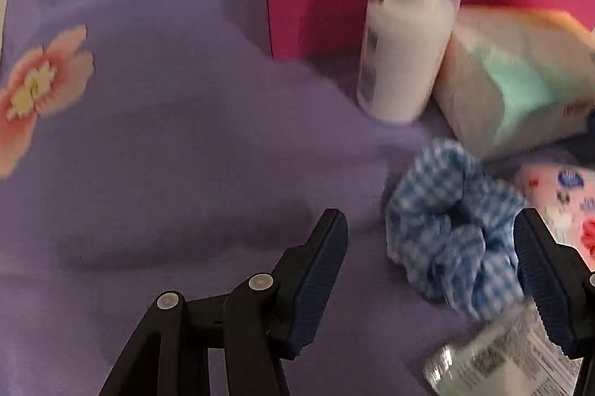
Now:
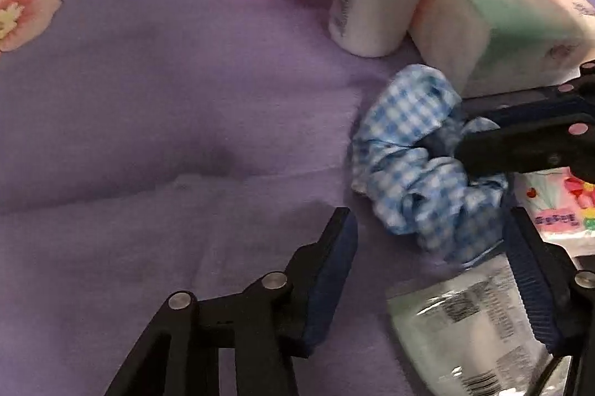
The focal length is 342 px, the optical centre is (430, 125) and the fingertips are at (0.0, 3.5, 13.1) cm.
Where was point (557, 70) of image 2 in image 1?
[575, 125]
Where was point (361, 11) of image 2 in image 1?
[385, 84]
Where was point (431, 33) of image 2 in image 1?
[453, 98]
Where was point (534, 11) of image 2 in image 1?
[549, 74]
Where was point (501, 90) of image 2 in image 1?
[522, 148]
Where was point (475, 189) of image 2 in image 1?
[492, 254]
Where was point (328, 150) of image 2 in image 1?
[362, 221]
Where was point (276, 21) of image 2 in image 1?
[303, 92]
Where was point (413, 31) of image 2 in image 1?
[436, 95]
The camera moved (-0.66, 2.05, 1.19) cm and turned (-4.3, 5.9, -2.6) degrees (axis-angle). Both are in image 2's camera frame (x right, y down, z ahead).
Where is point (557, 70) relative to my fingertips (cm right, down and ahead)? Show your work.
Match in image 1: (575, 125)
Lens distortion: too large to triangulate
Depth by eye ≈ 19.8 cm
Right of the camera ≈ 7.8 cm
Down from the camera ≈ -3.3 cm
From the fingertips = (right, down, depth) − fingertips = (7.8, -3.3, 19.8) − (0.0, 3.5, 13.1) = (7.8, -6.8, 6.7) cm
Between the fingers? no
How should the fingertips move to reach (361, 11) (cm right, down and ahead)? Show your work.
Match in image 1: (385, 84)
Lens distortion: too large to triangulate
Depth by eye ≈ 15.7 cm
Right of the camera ≈ -3.3 cm
Down from the camera ≈ -5.5 cm
From the fingertips = (right, down, depth) − fingertips = (-3.3, -5.5, 15.7) − (0.0, 3.5, 13.1) = (-3.3, -9.0, 2.6) cm
Between the fingers? no
